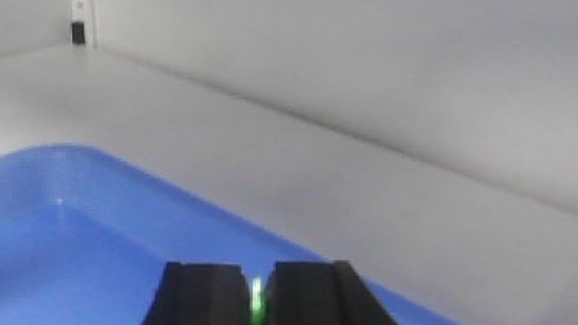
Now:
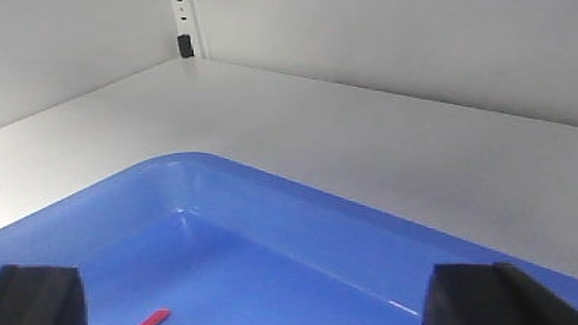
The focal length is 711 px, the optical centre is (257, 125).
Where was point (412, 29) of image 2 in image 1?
[301, 54]
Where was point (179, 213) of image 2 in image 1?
[59, 204]
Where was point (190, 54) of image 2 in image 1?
[81, 41]
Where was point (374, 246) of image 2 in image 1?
[244, 258]
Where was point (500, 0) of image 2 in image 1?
[383, 42]
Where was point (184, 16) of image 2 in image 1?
[81, 2]
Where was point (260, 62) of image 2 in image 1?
[152, 61]
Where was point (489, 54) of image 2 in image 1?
[367, 88]
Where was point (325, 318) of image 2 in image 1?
hidden
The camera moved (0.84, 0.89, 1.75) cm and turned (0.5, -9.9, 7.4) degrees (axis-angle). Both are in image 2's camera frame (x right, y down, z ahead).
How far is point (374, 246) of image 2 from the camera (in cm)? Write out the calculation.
Match in image 1: (244, 258)
Lens distortion: small
Corrected for the turn = (244, 258) rotated by (-0.5, 9.9, -7.4) degrees = (386, 259)
Parallax in y = 259 - 246 = 13 px
Pixels from centre = 259 - 125 = 134 px
Depth = (focal length × move down - pixels from centre × move ahead) / parallax = (711 × 0.89 - 134 × 1.75) / 13 = (632.79 - 234.5) / 13 = 398.29 / 13 = 30.6 cm
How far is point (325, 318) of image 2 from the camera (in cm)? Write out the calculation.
Match in image 1: hidden, so can't triangulate
Estimated depth ≈ 30.7 cm
